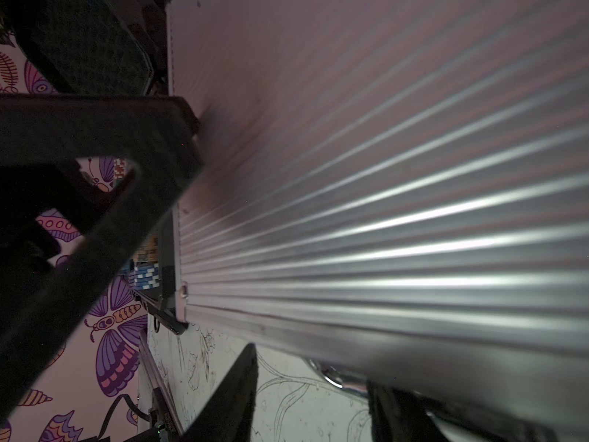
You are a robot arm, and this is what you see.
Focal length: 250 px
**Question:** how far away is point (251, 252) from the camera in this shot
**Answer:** It's 93 millimeters away.

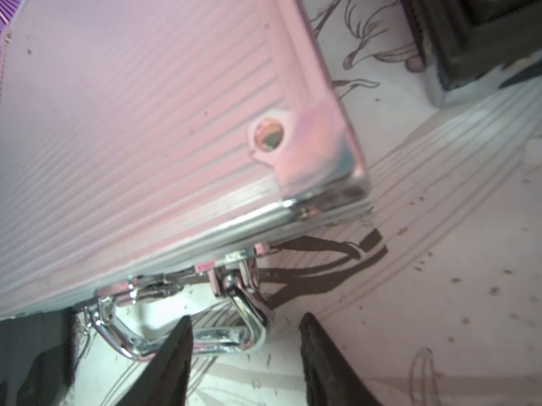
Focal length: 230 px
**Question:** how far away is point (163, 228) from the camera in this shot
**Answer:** It's 63 millimeters away.

